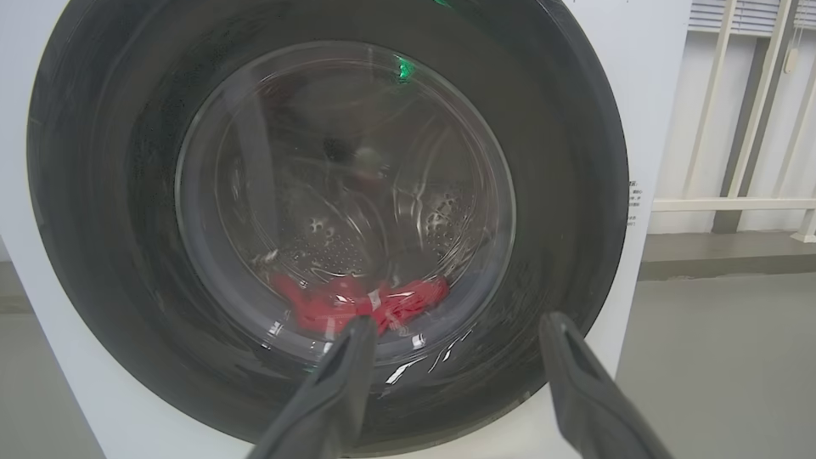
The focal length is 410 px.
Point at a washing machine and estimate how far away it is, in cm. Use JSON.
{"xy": [293, 145], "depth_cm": 39.7}
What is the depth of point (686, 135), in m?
1.44
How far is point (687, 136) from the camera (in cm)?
144.2
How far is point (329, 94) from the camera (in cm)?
35.7
